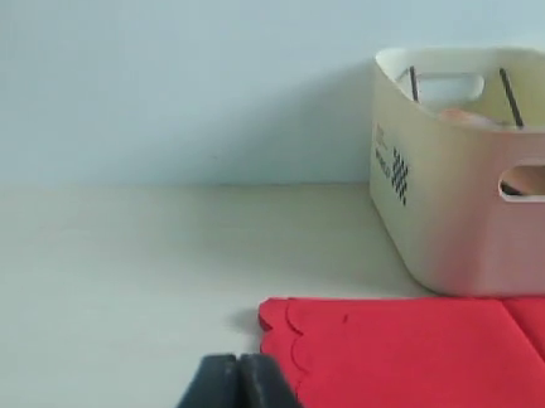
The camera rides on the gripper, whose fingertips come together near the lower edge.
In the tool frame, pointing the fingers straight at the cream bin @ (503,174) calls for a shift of 7.2 inches right and 1.6 inches down.
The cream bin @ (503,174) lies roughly 14.5 inches from the fingertips.
